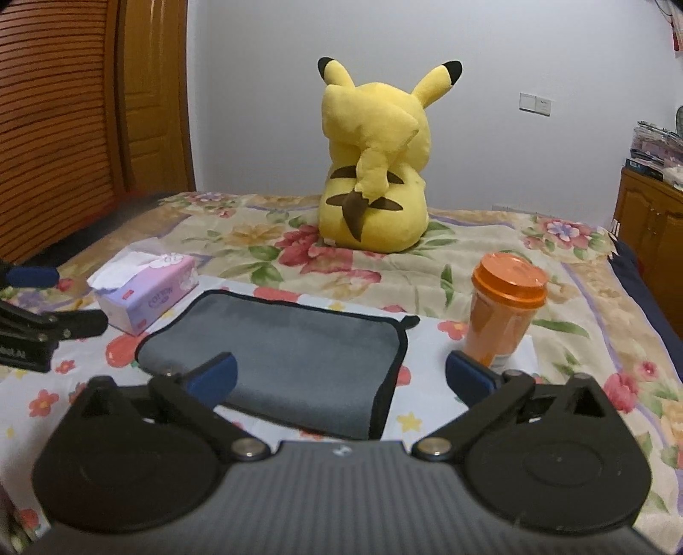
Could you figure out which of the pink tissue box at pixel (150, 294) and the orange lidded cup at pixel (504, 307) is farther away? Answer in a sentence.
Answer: Between the pink tissue box at pixel (150, 294) and the orange lidded cup at pixel (504, 307), the object deeper in the scene is the pink tissue box.
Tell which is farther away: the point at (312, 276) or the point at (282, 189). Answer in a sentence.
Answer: As for the point at (312, 276) and the point at (282, 189), the farther away is the point at (282, 189).
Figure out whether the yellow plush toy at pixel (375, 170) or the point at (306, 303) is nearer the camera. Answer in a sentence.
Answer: Between the point at (306, 303) and the yellow plush toy at pixel (375, 170), the one closer to the camera is the point at (306, 303).
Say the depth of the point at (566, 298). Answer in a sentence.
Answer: Measured from the camera, the point at (566, 298) is 49.5 centimeters away.
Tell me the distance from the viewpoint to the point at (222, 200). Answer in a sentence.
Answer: In this image, the depth of the point at (222, 200) is roughly 94.0 centimeters.
